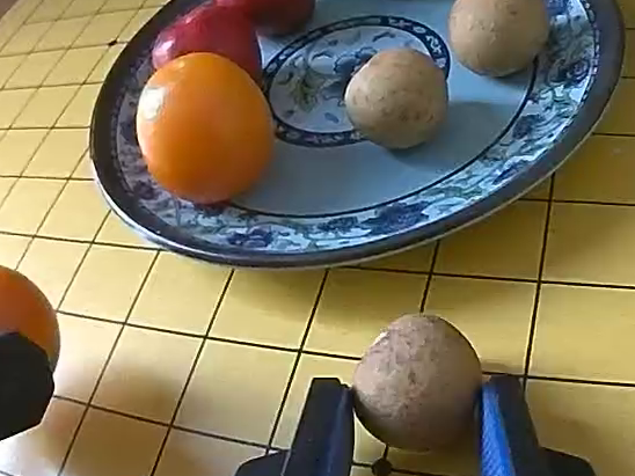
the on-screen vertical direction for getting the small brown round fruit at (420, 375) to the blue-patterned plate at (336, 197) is up
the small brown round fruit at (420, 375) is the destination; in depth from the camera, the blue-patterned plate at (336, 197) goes closer
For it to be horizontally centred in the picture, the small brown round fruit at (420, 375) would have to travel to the left.
